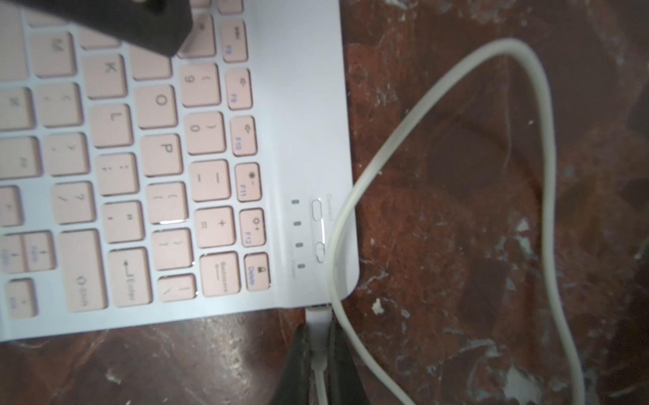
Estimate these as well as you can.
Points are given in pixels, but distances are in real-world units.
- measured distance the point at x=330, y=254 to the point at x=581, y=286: 0.118 m
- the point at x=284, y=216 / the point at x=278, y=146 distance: 0.026 m
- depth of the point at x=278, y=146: 0.089 m
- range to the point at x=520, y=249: 0.102 m
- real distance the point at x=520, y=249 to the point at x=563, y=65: 0.076 m
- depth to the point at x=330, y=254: 0.092 m
